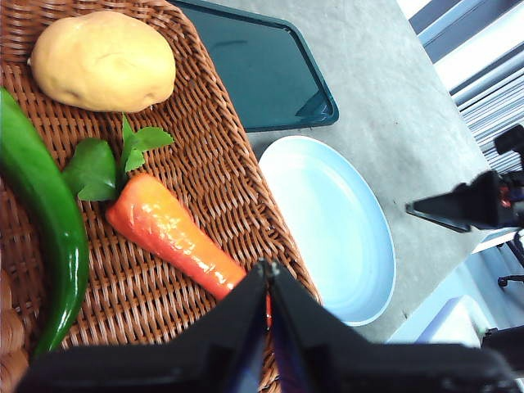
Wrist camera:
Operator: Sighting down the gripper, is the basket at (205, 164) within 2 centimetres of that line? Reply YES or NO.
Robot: NO
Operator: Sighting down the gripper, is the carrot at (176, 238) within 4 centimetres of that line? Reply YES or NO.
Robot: NO
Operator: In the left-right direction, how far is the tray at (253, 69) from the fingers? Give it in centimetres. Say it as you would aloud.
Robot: two centimetres to the left
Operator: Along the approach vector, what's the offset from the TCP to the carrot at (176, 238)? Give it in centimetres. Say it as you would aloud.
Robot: nine centimetres
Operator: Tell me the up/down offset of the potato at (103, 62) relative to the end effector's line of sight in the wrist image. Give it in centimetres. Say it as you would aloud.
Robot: seven centimetres up
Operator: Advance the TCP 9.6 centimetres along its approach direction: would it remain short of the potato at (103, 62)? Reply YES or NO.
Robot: YES
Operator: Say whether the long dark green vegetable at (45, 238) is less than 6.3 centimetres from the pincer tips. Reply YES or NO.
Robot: NO
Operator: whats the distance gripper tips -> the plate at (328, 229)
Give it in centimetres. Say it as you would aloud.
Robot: twenty-eight centimetres
